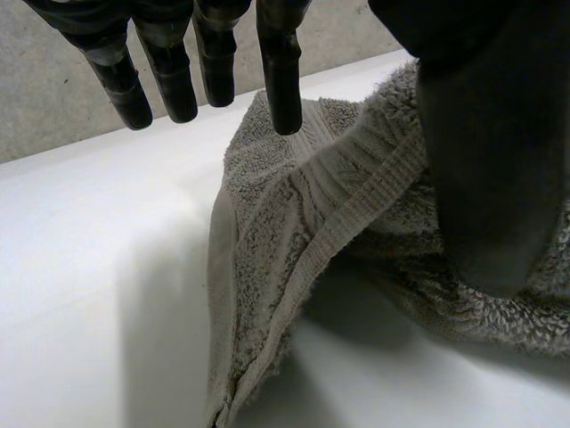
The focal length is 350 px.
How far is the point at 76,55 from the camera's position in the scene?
0.585 m

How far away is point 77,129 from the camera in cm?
62.5

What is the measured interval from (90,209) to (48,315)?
140mm

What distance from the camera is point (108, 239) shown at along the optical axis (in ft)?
0.797

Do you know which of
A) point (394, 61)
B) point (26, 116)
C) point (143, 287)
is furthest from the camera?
point (394, 61)

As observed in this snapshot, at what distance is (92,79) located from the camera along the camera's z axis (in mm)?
608

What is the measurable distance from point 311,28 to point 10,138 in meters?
0.612

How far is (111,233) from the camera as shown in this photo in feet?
0.823

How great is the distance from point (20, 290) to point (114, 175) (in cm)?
19.4

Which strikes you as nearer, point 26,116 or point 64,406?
point 64,406

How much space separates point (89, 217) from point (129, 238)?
75mm

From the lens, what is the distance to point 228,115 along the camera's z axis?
539 mm

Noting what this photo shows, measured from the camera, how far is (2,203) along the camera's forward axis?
36.8cm

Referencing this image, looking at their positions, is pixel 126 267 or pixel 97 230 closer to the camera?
pixel 126 267

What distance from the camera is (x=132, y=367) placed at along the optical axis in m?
0.139

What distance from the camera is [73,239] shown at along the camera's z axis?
254 mm

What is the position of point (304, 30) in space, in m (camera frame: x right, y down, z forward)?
(0.039, -0.399, 0.745)

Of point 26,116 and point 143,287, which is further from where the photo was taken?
point 26,116

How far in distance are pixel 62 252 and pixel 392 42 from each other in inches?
34.37

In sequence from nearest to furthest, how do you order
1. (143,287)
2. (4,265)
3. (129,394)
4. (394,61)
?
(129,394), (143,287), (4,265), (394,61)

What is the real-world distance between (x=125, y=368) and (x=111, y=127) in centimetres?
61.4

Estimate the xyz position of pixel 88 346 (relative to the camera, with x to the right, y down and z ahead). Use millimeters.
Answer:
(-88, 58, 154)

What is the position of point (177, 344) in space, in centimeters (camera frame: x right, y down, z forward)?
(-4.5, 5.4, 14.6)
